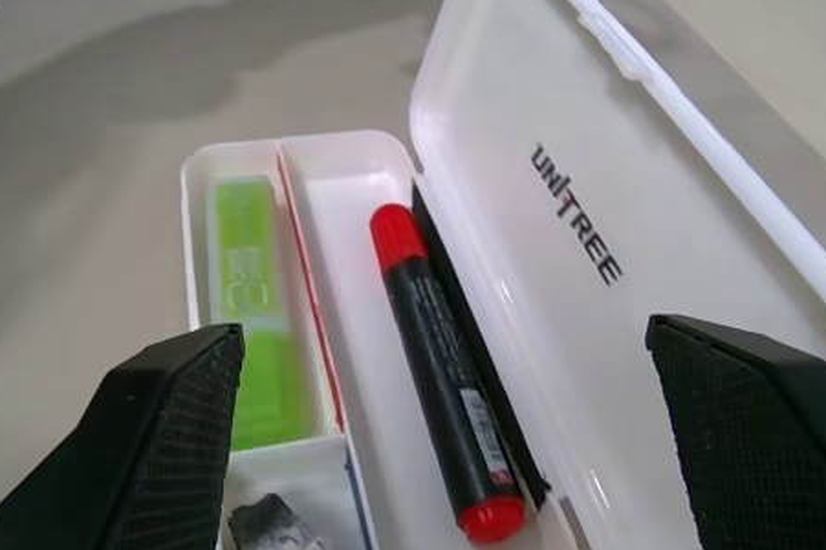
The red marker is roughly 1.6 cm across.
